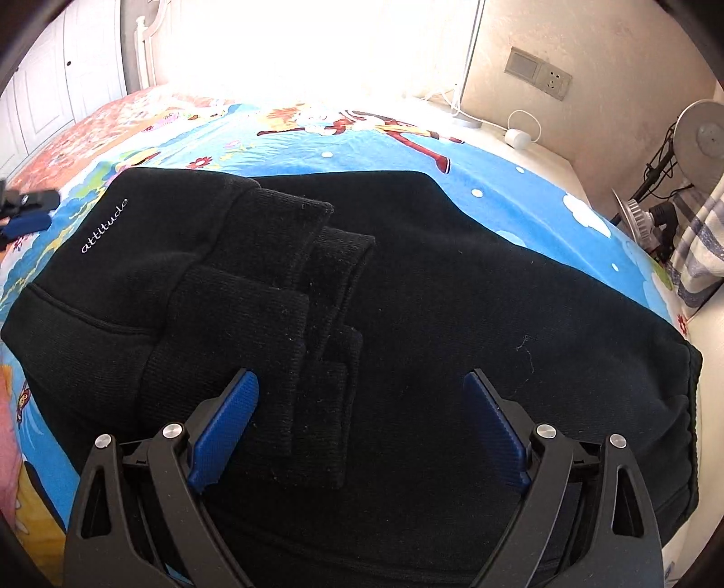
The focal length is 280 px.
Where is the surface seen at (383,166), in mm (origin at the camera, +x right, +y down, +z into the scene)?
(20, -144, 276)

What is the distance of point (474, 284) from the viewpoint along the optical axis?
153 millimetres

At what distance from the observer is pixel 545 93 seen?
46.3cm

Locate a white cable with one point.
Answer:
[540, 130]

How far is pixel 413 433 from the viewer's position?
0.344 ft

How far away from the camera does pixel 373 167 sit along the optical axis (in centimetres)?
27.2

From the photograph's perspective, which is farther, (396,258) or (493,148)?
(493,148)

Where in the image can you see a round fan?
(702, 136)

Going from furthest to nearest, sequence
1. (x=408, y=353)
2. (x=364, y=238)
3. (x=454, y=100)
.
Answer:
1. (x=454, y=100)
2. (x=364, y=238)
3. (x=408, y=353)

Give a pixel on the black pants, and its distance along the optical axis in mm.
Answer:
(453,290), 150 mm

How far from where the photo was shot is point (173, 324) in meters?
0.108

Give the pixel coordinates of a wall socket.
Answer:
(539, 75)

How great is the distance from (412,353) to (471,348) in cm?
3.1

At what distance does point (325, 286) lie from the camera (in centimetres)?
13.8

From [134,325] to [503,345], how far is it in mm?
195

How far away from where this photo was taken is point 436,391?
0.116 meters

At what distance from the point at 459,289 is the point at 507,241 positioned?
7.3cm

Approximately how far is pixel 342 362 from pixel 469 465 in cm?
7.2

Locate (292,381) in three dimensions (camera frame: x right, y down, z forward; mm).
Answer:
(-30, 33, 108)

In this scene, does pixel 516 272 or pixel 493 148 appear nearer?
pixel 516 272

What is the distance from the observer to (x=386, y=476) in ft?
0.304
